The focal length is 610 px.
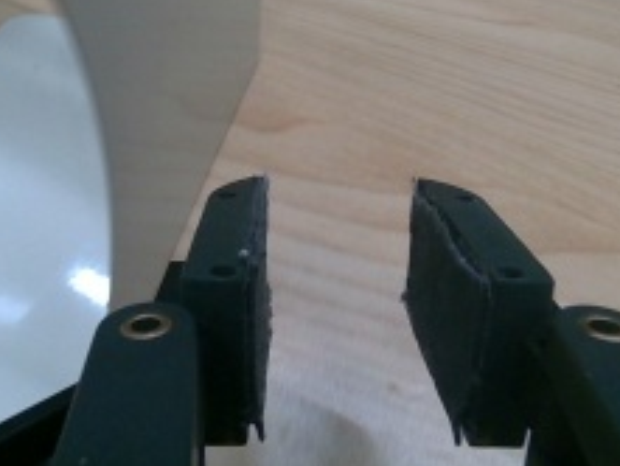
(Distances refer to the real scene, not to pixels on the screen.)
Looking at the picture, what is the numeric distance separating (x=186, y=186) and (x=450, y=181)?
75 mm

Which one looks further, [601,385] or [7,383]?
[7,383]

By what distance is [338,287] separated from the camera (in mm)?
148

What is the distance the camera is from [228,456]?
0.394 feet

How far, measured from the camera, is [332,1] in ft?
0.756

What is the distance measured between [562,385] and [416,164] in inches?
4.59

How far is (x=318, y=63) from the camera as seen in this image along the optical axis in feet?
0.670

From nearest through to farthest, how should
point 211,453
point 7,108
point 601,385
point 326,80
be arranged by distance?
1. point 601,385
2. point 211,453
3. point 7,108
4. point 326,80

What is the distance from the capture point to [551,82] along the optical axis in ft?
0.689

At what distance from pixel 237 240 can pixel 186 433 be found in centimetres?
3.3

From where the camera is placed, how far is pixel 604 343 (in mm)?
68

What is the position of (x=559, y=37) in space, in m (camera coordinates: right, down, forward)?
(0.094, -0.074, 0.230)

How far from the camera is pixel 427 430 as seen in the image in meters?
0.127

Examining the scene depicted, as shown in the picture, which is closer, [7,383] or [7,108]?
[7,383]

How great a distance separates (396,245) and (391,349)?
0.099ft

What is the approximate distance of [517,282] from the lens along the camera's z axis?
7.4 centimetres

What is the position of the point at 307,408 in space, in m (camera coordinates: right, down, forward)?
(-0.001, 0.036, 0.128)
